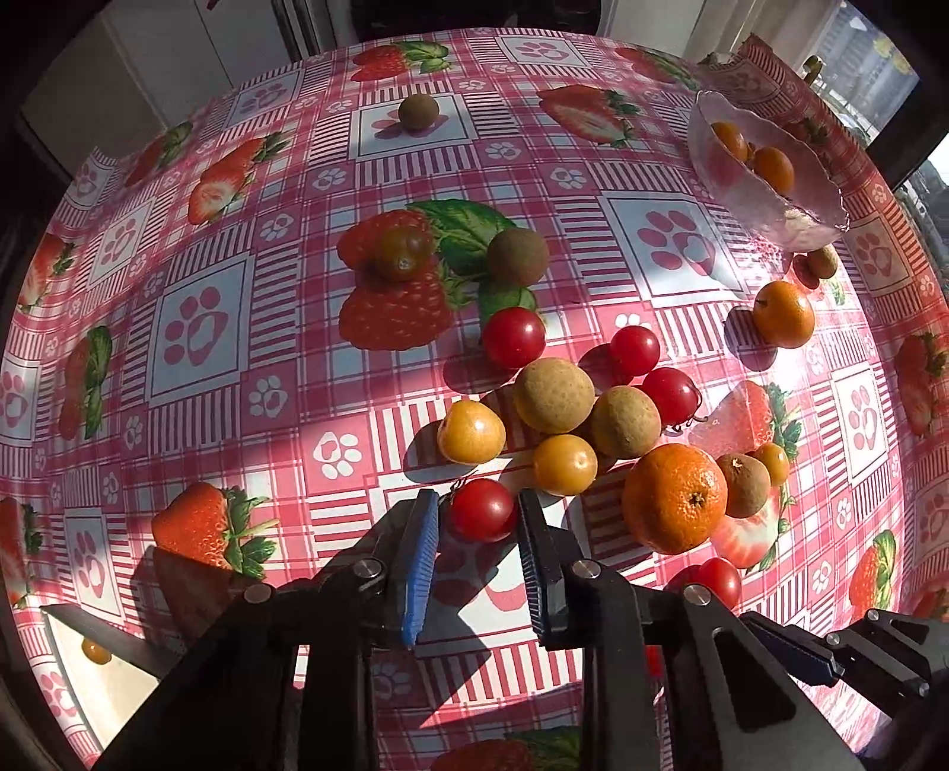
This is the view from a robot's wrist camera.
Input: Looking at the picture, what's the actual width of the red cherry tomato @ (515, 335)? Answer in a sentence.
Output: The width of the red cherry tomato @ (515, 335) is 0.9 inches.
Input: Okay, the red cherry tomato @ (515, 335) versus the orange fruit @ (677, 491): which one's closer to the camera? Answer in a sentence.
Output: Between the red cherry tomato @ (515, 335) and the orange fruit @ (677, 491), the one closer to the camera is the orange fruit.
Input: How much distance separates the camera from the strawberry-print cloth @ (232, 381)? Answer in a sentence.
Output: The range from the camera to the strawberry-print cloth @ (232, 381) is 5.4 inches.
